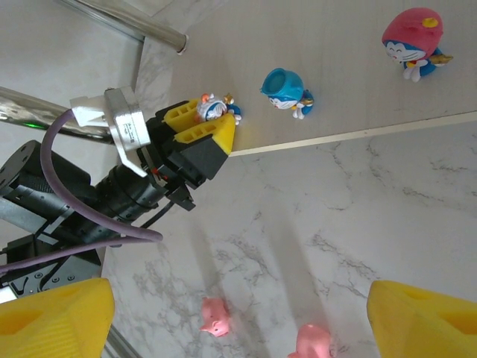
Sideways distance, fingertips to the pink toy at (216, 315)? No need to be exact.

Something like 3 cm to the left.

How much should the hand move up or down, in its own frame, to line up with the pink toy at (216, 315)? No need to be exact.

In gripper coordinates, the vertical correction needed to align with the pink toy at (216, 315) is 22 cm down.

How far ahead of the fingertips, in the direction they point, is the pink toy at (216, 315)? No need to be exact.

19 cm forward.

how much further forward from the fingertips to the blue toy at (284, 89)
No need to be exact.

16 cm forward.

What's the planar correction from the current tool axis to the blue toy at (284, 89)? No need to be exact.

Aligning the claw with the blue toy at (284, 89) in gripper coordinates takes 3 cm to the right and 4 cm up.

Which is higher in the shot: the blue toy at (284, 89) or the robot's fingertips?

The blue toy at (284, 89) is higher in the shot.

